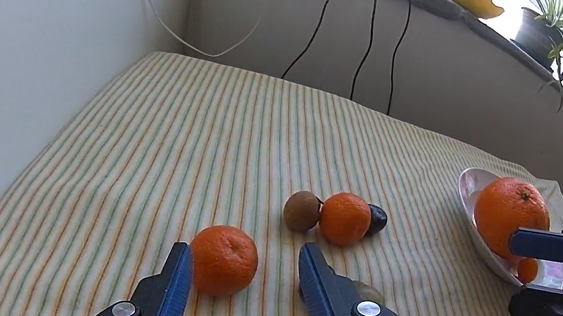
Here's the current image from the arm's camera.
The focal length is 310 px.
After turning the picture upside down, would the mandarin near (x=224, y=260) end up nearer the bottom edge than the brown kiwi? no
If the image were flipped so that up becomes down, which side of the dark plum would the mandarin near (x=224, y=260) be on, left or right? left
In a coordinate system for this image where y increases upward, would the brown kiwi get a higher y value than the mandarin near (x=224, y=260)? yes
Which side edge of the image, right or left, would the dark plum reach if pushed sideways along the longest route out? left
